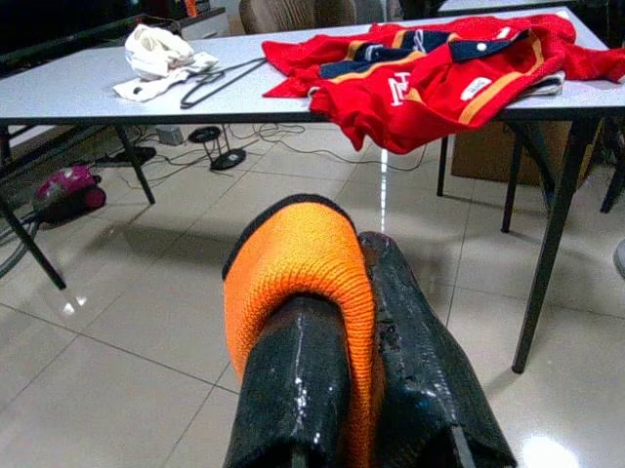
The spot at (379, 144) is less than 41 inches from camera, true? yes
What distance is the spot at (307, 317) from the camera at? roughly 62 millimetres
